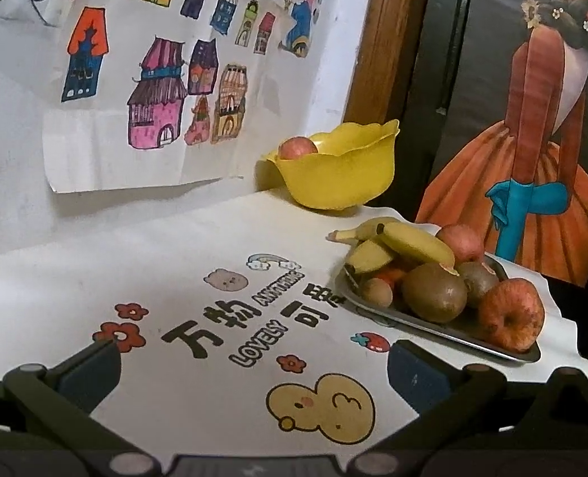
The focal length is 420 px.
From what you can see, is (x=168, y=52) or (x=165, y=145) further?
(x=165, y=145)

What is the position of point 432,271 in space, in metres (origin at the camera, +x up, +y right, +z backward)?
(-0.028, 0.121, -0.350)

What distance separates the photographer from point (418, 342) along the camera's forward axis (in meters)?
0.317

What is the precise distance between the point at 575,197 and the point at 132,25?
3.573ft

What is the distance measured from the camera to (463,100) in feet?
2.941

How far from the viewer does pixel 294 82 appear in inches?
26.15

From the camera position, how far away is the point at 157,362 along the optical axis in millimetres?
213

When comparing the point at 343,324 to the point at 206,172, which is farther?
the point at 206,172

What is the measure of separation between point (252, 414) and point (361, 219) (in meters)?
0.490

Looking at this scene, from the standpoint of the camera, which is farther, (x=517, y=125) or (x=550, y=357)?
(x=517, y=125)

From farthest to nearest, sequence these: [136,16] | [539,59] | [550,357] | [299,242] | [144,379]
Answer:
1. [539,59]
2. [299,242]
3. [550,357]
4. [136,16]
5. [144,379]

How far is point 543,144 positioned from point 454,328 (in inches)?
31.53

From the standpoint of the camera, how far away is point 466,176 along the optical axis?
950 mm

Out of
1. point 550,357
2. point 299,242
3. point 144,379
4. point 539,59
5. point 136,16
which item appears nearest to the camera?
point 144,379

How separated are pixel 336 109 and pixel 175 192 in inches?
16.83

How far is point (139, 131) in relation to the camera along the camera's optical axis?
0.361 meters

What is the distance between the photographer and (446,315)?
336 mm

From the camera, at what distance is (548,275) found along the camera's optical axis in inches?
39.27

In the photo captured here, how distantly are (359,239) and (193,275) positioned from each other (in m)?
0.232

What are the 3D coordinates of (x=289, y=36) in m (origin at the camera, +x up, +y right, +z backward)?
(0.305, -0.002, -0.581)

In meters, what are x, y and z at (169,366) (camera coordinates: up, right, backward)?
(-0.070, -0.067, -0.213)

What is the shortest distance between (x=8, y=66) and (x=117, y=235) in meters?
0.179

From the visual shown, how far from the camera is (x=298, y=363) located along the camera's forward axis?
0.249 metres
